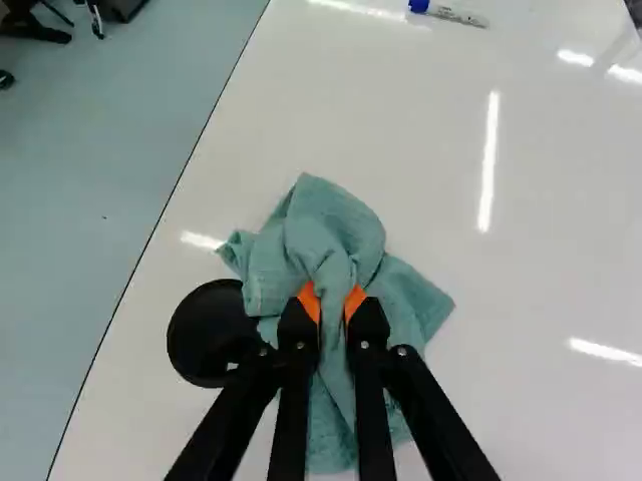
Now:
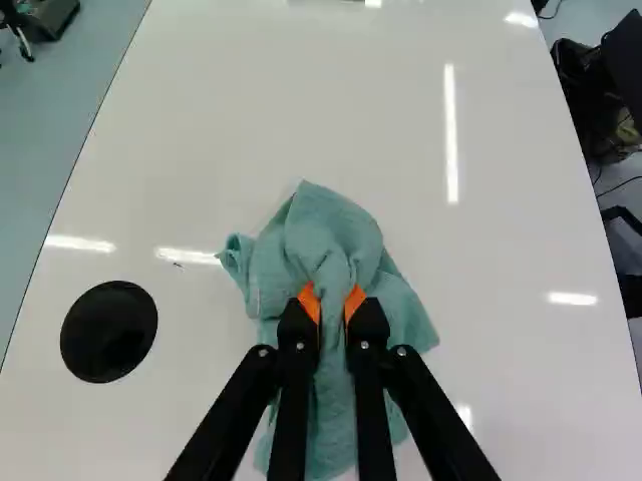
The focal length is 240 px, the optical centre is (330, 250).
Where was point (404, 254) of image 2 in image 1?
[532, 297]
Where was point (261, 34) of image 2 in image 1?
[383, 47]
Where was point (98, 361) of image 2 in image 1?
[208, 363]
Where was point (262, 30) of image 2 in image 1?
[384, 43]
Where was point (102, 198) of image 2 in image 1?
[220, 191]
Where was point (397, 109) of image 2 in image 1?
[522, 142]
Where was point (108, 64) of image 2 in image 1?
[176, 53]
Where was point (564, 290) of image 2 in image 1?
out of view
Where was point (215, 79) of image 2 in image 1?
[336, 86]
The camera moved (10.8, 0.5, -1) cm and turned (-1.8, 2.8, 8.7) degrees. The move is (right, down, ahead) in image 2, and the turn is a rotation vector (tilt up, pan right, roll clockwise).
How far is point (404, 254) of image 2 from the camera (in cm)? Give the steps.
In image 1: (532, 297)
Lens distortion: small
With the camera's turn undone = (532, 297) rotated by (1.8, -2.8, -8.7) degrees = (516, 259)
Shift in x = 516 - 404 = 112 px
Pixels from centre = 516 - 330 = 186 px
Depth = (focal length · move right - pixels from centre · move ahead) / shift = (240 · 10.8 - 186 · (-1)) / 112 = (2592 - (-186)) / 112 = 2778 / 112 = 24.8 cm
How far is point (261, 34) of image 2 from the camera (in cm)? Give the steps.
In image 1: (383, 47)
Lens distortion: small
With the camera's turn undone = (383, 47) rotated by (1.8, -2.8, -8.7) degrees = (340, 30)
Shift in x = 340 - 261 = 79 px
Pixels from centre = 340 - 330 = 10 px
Depth = (focal length · move right - pixels from centre · move ahead) / shift = (240 · 10.8 - 10 · (-1)) / 79 = (2592 - (-10)) / 79 = 2602 / 79 = 32.9 cm
